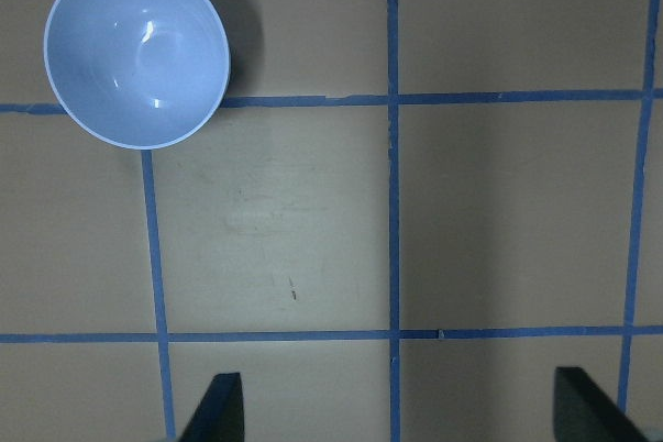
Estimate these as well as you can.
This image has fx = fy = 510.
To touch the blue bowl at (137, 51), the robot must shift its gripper 21cm left, 16cm up and 32cm forward.
